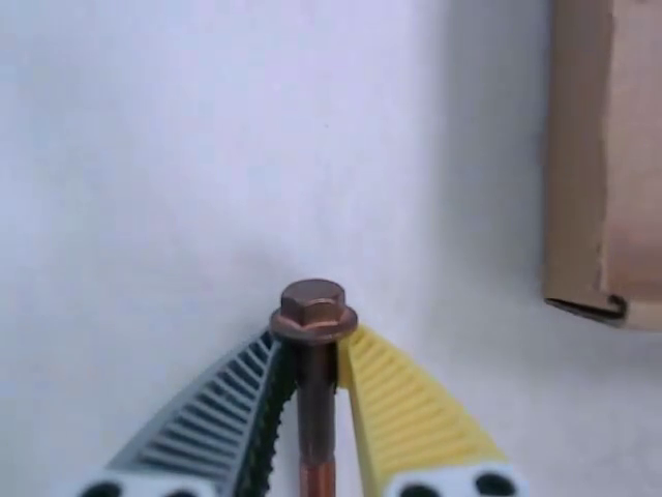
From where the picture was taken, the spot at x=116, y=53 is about 17.0 centimeters away.
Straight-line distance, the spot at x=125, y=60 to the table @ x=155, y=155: 3.7 centimeters.
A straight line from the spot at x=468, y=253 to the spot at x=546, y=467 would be 7.4 centimeters long.
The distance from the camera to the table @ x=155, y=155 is 16.6 centimeters.
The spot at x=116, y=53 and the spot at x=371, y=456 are 16.2 centimeters apart.
